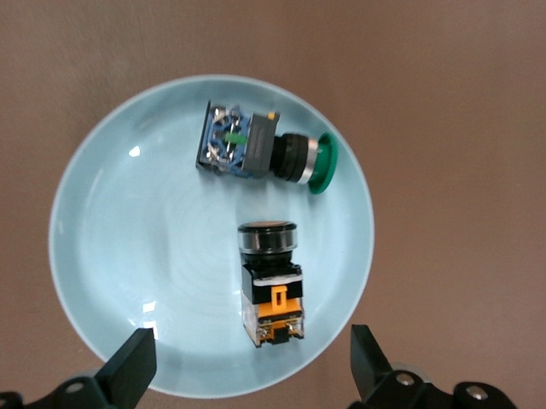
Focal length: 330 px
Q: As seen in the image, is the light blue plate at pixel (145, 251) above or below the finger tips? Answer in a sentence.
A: In the image, the light blue plate at pixel (145, 251) is above the finger tips.
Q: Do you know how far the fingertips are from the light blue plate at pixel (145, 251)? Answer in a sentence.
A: The straight-line distance between the gripper tips and the light blue plate is 7.9 centimetres.
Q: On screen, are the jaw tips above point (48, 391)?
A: Yes.
